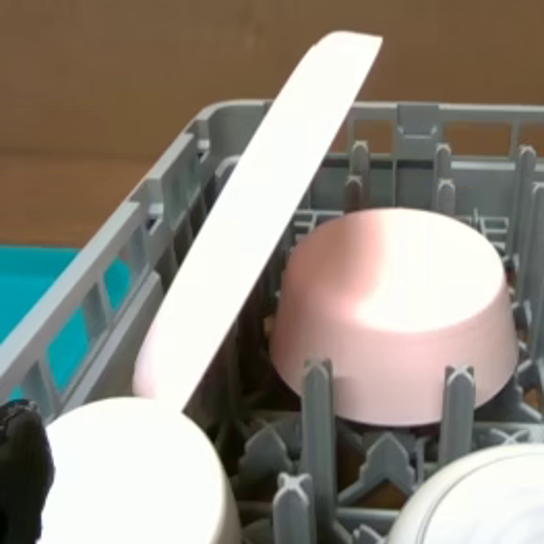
Wider than 62 mm? I mean the pale pink bowl. True or false?
True
Estimate the distance from the camera to the pale pink bowl. In millimeters, please.
About 270 mm from the camera.
